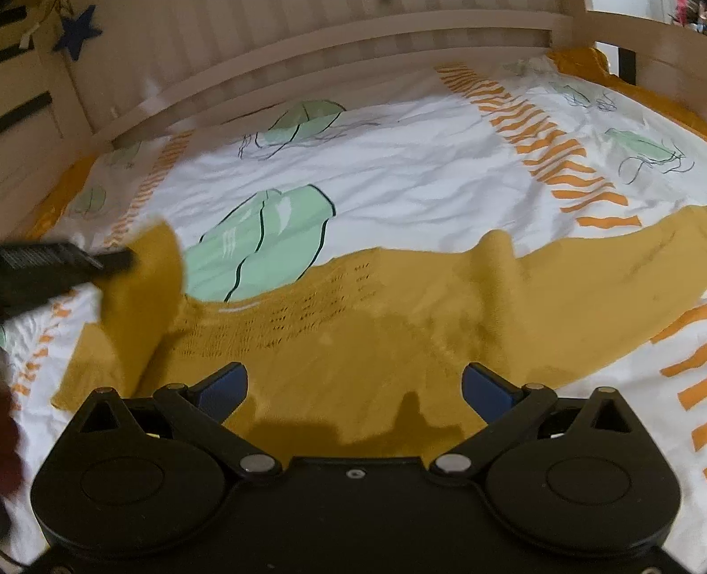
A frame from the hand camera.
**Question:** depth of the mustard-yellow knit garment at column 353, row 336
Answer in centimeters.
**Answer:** approx. 24.7 cm

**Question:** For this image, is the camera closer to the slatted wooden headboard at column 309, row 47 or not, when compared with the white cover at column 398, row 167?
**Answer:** no

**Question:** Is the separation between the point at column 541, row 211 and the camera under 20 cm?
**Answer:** no

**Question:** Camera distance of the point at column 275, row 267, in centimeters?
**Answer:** approx. 35.3 cm

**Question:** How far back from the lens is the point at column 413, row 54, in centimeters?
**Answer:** approx. 83.9 cm

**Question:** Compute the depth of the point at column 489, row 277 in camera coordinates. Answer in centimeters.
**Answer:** approx. 23.6 cm

